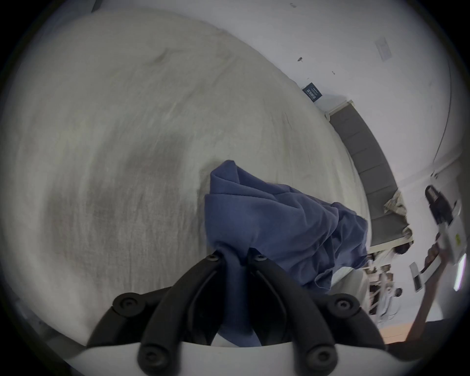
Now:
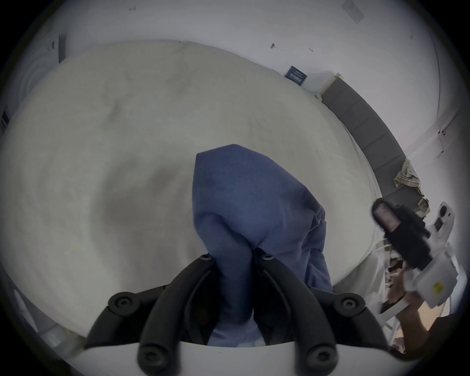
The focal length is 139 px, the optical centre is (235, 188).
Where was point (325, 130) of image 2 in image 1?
[332, 148]
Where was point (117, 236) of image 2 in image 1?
[139, 191]
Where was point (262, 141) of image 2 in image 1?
[292, 139]
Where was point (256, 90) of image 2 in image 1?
[284, 94]
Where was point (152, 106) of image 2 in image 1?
[200, 69]
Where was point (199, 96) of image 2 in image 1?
[242, 79]
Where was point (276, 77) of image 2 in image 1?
[296, 89]
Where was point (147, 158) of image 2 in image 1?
[195, 112]
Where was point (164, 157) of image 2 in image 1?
[213, 118]
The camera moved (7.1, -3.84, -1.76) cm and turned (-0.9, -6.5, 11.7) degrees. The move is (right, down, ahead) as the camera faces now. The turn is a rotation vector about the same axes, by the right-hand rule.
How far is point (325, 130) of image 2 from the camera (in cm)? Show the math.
Match in image 1: (332, 148)
Lens distortion: too large to triangulate
Depth by eye: about 49.7 cm
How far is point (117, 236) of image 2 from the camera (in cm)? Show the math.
Match in image 1: (139, 191)
Lens distortion: too large to triangulate
Depth by eye: about 11.2 cm
